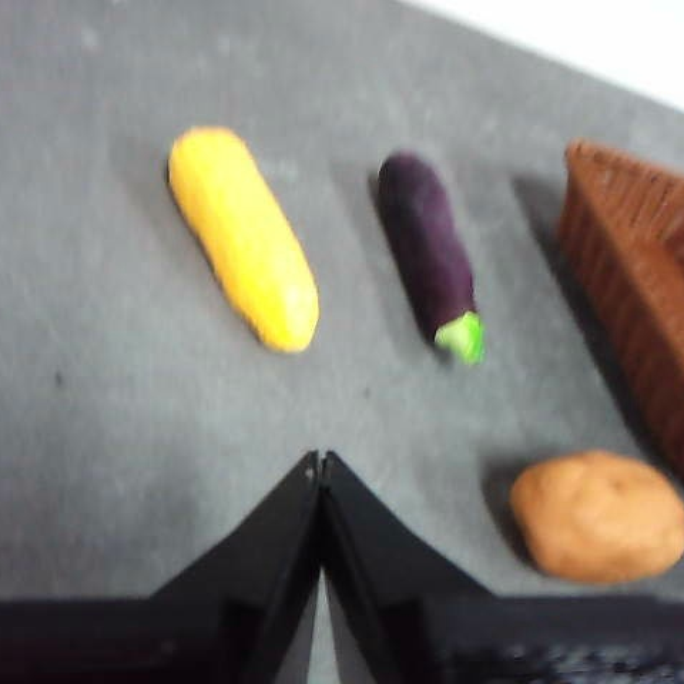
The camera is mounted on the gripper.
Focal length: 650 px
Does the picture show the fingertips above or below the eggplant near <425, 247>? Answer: The fingertips appear below the eggplant near <425, 247> in the picture.
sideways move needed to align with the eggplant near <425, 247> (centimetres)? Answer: 6.2 centimetres right.
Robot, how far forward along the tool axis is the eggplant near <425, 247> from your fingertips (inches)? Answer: 10.3 inches ahead.
